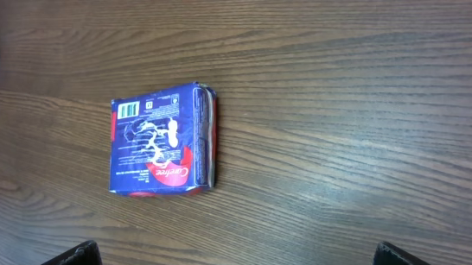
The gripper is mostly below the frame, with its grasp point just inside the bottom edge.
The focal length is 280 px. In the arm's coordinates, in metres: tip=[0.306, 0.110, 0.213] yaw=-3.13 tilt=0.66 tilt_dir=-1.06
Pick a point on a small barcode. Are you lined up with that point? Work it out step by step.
Small barcode: at (129, 108)
Where the gripper would land if lowered straight down: (307, 213)
Offset right in the image ≈ -0.199 m
Offset up in the image ≈ 0.121 m
Image right, in the arm's axes = (cos(yaw), sin(yaw)) = (cos(-3.13), sin(-3.13)) = (-1.000, -0.012)
Image up, in the arm's axes = (-sin(yaw), cos(yaw)) = (0.012, -1.000)
Move = offset right × image right + offset up × image up = -0.199 × (-1.000, -0.012) + 0.121 × (0.012, -1.000) = (0.200, -0.119) m
Goal = tip + move = (0.306, 0.110) + (0.200, -0.119) = (0.506, -0.009) m
Distance to move = √(0.200² + (-0.119)²) = 0.233 m
Lined up (within 0.02 m)? 0.233 ≥ 0.02, so no
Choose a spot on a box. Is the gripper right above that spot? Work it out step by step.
Box: at (163, 130)
Where the gripper would land if lowered straight down: (307, 213)
Offset right in the image ≈ -0.146 m
Offset up in the image ≈ 0.090 m
Image right, in the arm's axes = (cos(yaw), sin(yaw)) = (cos(-3.13), sin(-3.13)) = (-1.000, -0.012)
Image up, in the arm's axes = (-sin(yaw), cos(yaw)) = (0.012, -1.000)
Move = offset right × image right + offset up × image up = -0.146 × (-1.000, -0.012) + 0.090 × (0.012, -1.000) = (0.147, -0.088) m
Goal = tip + move = (0.306, 0.110) + (0.147, -0.088) = (0.453, 0.022) m
Distance to move = √(0.147² + (-0.088)²) = 0.171 m
Lined up (within 0.02 m)? 0.171 ≥ 0.02, so no
